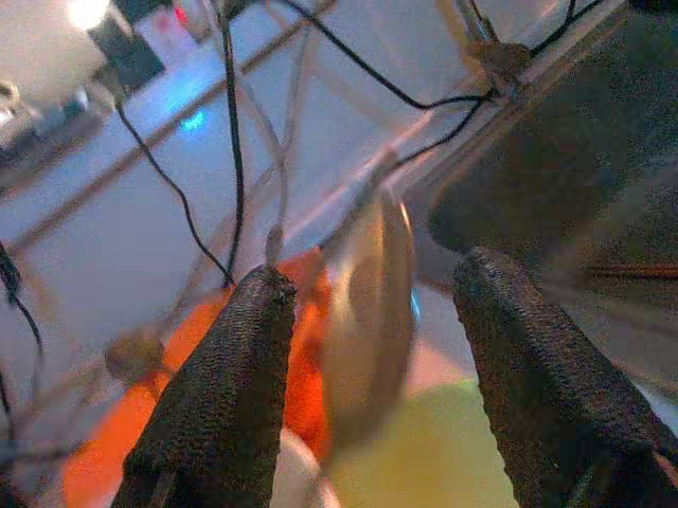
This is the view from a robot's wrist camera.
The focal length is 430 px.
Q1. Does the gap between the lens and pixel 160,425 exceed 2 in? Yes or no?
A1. yes

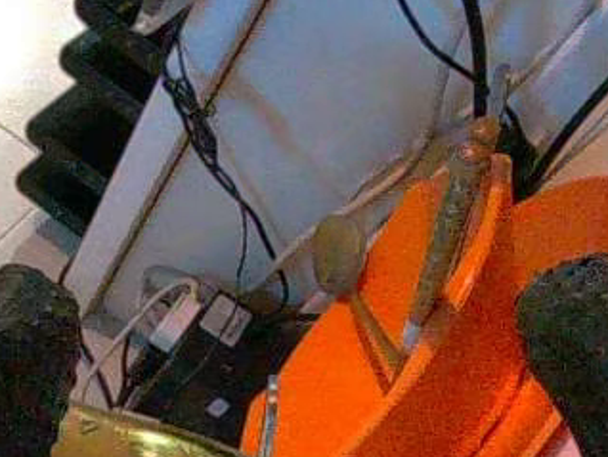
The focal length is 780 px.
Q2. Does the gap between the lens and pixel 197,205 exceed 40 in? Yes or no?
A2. no

